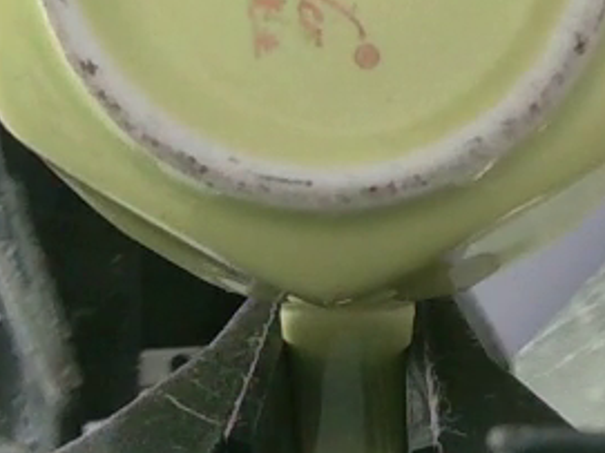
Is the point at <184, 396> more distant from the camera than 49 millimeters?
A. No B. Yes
B. Yes
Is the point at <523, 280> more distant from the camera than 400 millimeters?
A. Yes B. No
A. Yes
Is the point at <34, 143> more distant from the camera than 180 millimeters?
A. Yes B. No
B. No
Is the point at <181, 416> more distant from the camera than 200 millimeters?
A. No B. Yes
A. No
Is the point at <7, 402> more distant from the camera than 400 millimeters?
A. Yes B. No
B. No
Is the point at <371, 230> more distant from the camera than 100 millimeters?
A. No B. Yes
A. No
